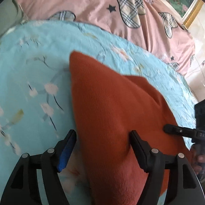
Question: Depth to the rust-orange knit garment @ column 112, row 113, please. Report lengths in millimeters. Just the number.
Answer: 120

Question: Compute the depth of the light blue floral bedsheet @ column 26, row 70 in camera coordinates. Report lengths in millimeters. Just the number.
Answer: 155

Question: What's the range from the camera to pixel column 63, row 94 (millimeters)? Just the number.
Answer: 166

Question: Given pixel column 97, row 129 and pixel column 65, row 93, return the one closer to the camera.
Answer: pixel column 97, row 129

Question: camera-to-pixel column 39, row 59 minus camera-to-pixel column 77, row 82 (millimeters)? Just the number.
Answer: 39

Question: distance pixel column 39, row 59 and the light blue floral bedsheet @ column 26, row 70
Report lengths in millimeters. Just the number.
Answer: 49

Question: How far away does pixel column 173, row 128 sit from the point where this was shot (millimeters)? Just the number.
Answer: 160

Question: Estimate how far from the lens pixel column 172, row 101 is. Report lengths in millimeters. Just the number.
Answer: 348

